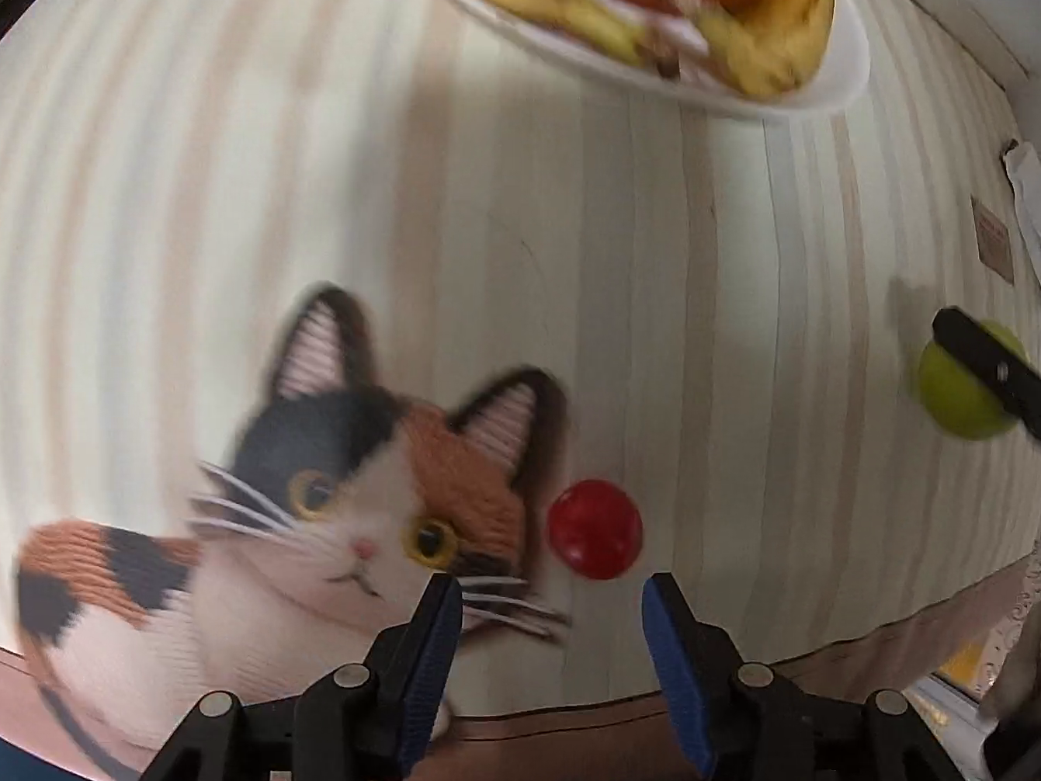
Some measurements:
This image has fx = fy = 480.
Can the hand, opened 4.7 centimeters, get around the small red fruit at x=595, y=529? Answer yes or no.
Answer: Yes
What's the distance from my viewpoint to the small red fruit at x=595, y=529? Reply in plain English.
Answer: The distance from the camera to the small red fruit at x=595, y=529 is 14.7 centimeters.
